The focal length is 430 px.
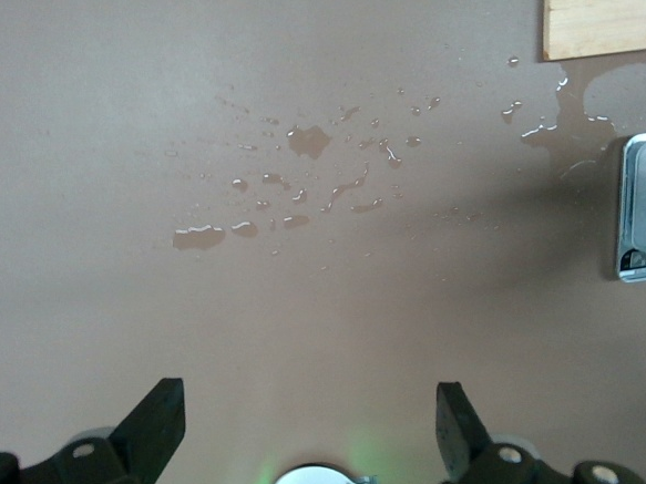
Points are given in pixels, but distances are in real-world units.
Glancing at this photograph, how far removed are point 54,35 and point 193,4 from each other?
0.554 ft

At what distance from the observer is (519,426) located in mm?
684

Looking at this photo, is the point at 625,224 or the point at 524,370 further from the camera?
the point at 524,370

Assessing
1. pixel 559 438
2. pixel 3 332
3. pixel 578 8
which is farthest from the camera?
pixel 559 438

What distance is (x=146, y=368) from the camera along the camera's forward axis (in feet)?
2.15

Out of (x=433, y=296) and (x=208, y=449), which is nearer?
(x=433, y=296)

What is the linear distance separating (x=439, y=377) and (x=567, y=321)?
20.9 cm

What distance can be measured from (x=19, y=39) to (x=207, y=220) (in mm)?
300

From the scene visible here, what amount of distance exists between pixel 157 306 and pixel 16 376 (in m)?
0.25

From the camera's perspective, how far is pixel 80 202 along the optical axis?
577 mm

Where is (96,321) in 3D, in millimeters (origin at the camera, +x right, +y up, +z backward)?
(-327, -116, -630)

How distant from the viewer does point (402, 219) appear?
0.58 m

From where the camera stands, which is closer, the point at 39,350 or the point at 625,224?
the point at 625,224

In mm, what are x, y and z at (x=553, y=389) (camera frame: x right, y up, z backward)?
(365, -233, -662)

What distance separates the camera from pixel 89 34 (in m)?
0.52

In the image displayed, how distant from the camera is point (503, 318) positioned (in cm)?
62.5

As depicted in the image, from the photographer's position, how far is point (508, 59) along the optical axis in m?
0.52

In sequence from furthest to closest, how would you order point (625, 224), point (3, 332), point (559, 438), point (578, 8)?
1. point (559, 438)
2. point (3, 332)
3. point (625, 224)
4. point (578, 8)

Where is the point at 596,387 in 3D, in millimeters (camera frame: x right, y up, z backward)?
(435, -231, -661)

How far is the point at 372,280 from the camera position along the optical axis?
608 mm

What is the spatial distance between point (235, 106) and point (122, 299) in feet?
1.04

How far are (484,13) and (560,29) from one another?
3.66 inches

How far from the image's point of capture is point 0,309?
2.048ft
